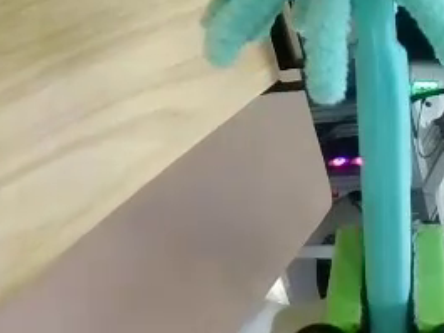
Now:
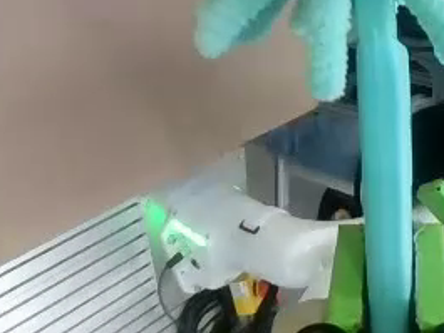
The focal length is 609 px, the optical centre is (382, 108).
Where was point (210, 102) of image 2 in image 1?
[252, 243]
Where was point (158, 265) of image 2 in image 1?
out of view
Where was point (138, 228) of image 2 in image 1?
out of view
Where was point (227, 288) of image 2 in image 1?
out of view
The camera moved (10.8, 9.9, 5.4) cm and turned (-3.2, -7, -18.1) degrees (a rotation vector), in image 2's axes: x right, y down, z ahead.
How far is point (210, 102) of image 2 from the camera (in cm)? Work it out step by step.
Same point in image 1: (252, 243)
Lens distortion: too large to triangulate
Depth by eye ≈ 79.3 cm
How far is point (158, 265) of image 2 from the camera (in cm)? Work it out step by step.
Same point in image 1: out of view, so can't triangulate
Depth by eye ≈ 94.7 cm
